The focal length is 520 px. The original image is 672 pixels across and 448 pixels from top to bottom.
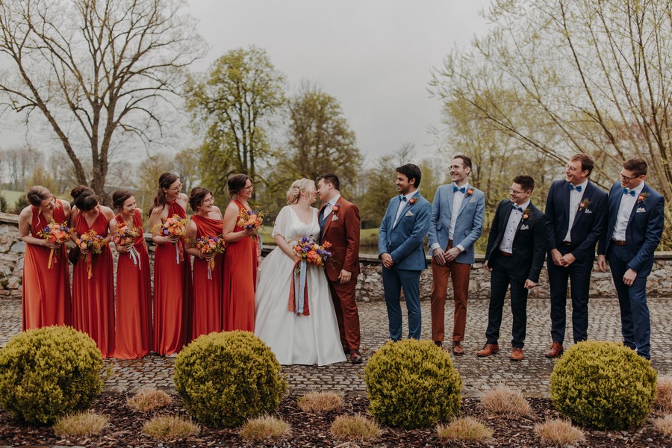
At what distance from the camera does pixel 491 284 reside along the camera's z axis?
6391 millimetres

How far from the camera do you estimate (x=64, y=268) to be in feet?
22.2

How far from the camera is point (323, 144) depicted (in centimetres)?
2872

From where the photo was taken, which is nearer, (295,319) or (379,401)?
(379,401)

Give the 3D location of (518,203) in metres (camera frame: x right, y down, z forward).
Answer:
(2.17, -0.24, 6.16)

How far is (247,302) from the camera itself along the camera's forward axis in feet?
20.4

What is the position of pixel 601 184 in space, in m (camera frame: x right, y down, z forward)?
(7.15, -1.08, 13.93)

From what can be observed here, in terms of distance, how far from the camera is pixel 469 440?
3875 mm

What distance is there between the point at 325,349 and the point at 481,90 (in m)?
9.74

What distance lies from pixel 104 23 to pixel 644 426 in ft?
83.2

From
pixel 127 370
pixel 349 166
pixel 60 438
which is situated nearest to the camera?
pixel 60 438

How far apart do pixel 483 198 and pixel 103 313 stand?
4970mm

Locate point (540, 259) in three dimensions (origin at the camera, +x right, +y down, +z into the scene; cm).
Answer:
(237, 41, 602)

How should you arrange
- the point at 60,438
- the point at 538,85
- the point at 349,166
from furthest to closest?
the point at 349,166 > the point at 538,85 > the point at 60,438

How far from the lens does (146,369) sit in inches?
229

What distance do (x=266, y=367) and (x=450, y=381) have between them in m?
1.49

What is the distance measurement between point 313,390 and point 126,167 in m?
26.6

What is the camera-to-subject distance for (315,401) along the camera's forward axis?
451 cm

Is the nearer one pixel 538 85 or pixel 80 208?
pixel 80 208

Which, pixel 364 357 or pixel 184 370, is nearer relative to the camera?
pixel 184 370

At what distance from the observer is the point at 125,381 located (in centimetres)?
536

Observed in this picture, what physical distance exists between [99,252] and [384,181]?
28315mm

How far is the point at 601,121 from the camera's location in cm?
1260
